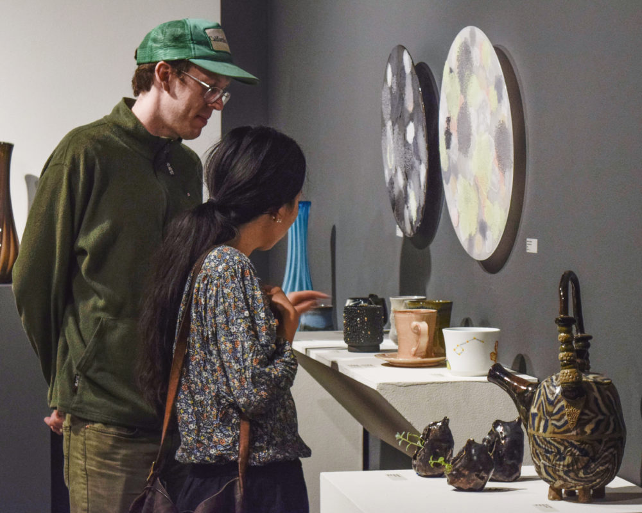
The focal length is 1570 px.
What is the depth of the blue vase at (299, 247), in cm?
451.6
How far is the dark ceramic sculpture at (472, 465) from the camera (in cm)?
273.8
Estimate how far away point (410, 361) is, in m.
3.23
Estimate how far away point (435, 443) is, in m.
2.83
